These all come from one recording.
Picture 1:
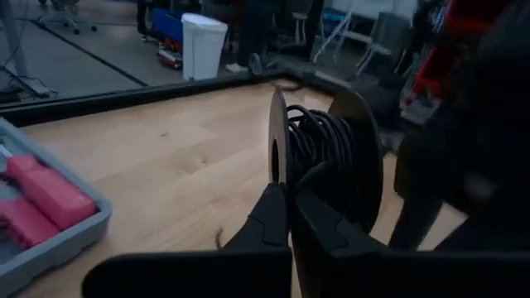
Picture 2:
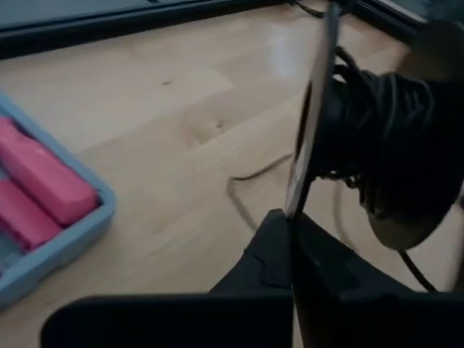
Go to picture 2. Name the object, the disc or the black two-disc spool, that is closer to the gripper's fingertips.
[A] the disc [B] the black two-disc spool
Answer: B
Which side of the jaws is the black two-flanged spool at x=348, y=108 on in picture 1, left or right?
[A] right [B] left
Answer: A
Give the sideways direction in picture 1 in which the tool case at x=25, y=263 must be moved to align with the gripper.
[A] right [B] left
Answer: A
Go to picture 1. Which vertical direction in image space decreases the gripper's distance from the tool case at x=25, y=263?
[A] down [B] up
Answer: A
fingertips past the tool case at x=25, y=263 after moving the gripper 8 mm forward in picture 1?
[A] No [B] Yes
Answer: A
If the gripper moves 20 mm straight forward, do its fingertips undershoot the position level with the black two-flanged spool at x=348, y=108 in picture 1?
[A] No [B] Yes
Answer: B
